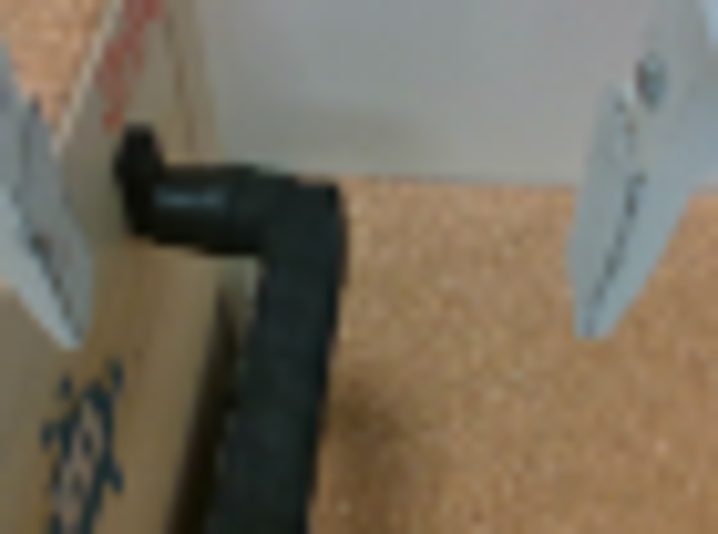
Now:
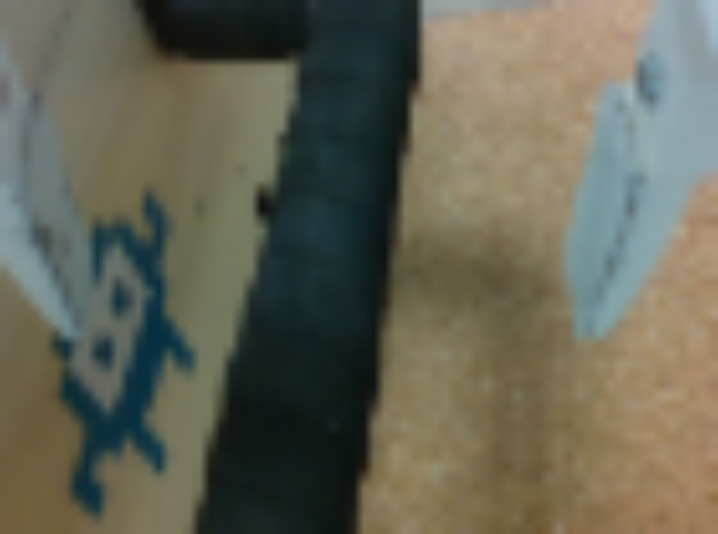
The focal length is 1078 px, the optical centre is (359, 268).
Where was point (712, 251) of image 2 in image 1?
[525, 415]
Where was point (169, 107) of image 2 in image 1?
[132, 276]
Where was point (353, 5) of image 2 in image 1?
[305, 239]
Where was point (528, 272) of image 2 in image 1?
[382, 413]
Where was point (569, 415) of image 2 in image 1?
out of view
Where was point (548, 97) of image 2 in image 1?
[408, 261]
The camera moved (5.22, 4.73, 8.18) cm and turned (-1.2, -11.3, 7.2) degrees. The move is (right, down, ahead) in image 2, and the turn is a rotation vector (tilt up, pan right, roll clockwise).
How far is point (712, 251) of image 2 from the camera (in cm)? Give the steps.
In image 1: (525, 415)
Lens distortion: small
Corrected for the turn = (525, 415) rotated by (1.2, 11.3, -7.2) degrees = (768, 362)
Shift in y = 362 - 251 = 111 px
Pixels from centre = 362 - 268 = 94 px
Depth = (focal length * move down - pixels from centre * move ahead) / shift = (1078 * 4.73 - 94 * 8.18) / 111 = (5098.94 - 768.92) / 111 = 4330.02 / 111 = 39.0 cm
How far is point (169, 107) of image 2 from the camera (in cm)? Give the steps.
In image 1: (132, 276)
Lens distortion: small
Corrected for the turn = (132, 276) rotated by (1.2, 11.3, -7.2) degrees = (349, 268)
Shift in x = 349 - 169 = 180 px
Pixels from centre = 349 - 359 = -10 px
Depth = (focal length * move right - pixels from centre * move ahead) / shift = (1078 * 5.22 - (-10) * 8.18) / 180 = (5627.16 - (-81.8)) / 180 = 5708.96 / 180 = 31.7 cm
